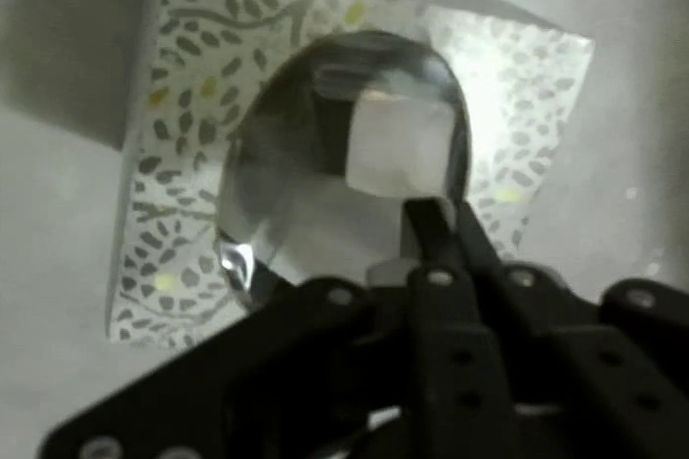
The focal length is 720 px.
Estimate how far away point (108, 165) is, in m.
0.32
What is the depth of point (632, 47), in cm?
32.9
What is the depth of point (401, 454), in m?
0.09
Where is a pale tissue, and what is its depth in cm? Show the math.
Location: (400, 146)
Edge pixels: (393, 198), (406, 96)
Span in pixels = √((406 - 393)² + (198 - 96)²) = 103 px
Actual span ≈ 2.4 cm
Depth = focal length · actual span / span in pixels = 720 · 2.4 / 103 = 16.8 cm
